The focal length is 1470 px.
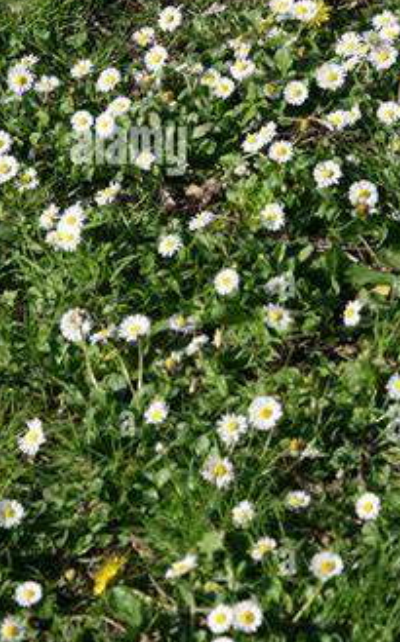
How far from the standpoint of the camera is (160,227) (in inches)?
154

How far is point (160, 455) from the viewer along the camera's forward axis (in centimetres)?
348

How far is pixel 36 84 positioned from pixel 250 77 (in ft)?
2.14

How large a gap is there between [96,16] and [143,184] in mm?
781

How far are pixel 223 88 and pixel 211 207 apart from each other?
0.39 meters

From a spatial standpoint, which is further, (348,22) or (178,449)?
(348,22)

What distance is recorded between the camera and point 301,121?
4076 mm

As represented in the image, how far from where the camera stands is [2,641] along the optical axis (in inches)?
129

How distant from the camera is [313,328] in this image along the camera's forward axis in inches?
145

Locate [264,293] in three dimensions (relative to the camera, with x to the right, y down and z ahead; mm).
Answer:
(162, -70, 3732)

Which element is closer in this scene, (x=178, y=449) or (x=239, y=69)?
(x=178, y=449)

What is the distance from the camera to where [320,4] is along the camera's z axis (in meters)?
4.30

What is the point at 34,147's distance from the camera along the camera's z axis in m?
4.20

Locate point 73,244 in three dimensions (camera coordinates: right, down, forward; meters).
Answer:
(-0.34, -0.20, 3.88)

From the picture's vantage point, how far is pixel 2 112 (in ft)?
14.1

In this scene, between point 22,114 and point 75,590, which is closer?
point 75,590

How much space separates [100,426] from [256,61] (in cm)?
128

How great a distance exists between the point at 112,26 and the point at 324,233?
1109mm

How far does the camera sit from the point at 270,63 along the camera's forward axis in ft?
13.8

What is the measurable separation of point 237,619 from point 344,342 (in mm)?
831

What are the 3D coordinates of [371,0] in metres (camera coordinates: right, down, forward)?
(0.52, -0.96, 4.36)
